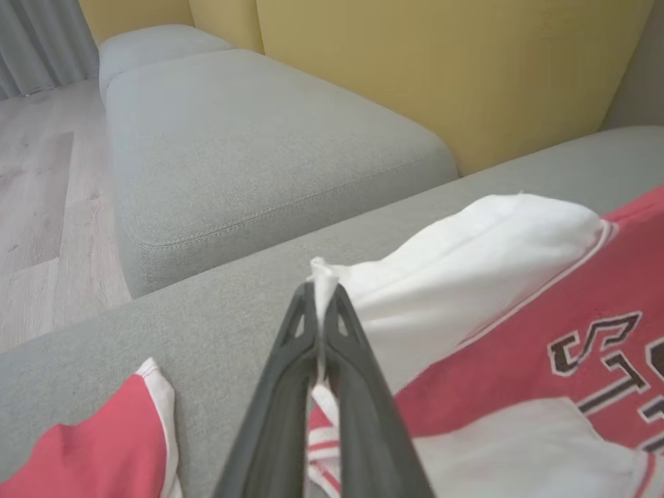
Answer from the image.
what is distance between pixel [438, 395] and pixel [29, 56]
[millimeters]
3690
What is the distance between the camera and pixel [344, 158], in millimeters?
530
Distance from camera to pixel [209, 84] minus distance to pixel [149, 452]: what is it, in millimeters?
667
depth of pixel [438, 395]
[millimeters]
197
Let me check the distance from pixel [209, 84] to pixel [344, 158]. [millimeters]
522
Would pixel [5, 269] be more than 1600 mm from the camera in this shot?
No.
Pixel [73, 192] or pixel [29, 56]: which one is farther away from the camera?
pixel [29, 56]
Estimate the distance that separates pixel [149, 452] and pixel [5, 269]. [millimeters]
1138
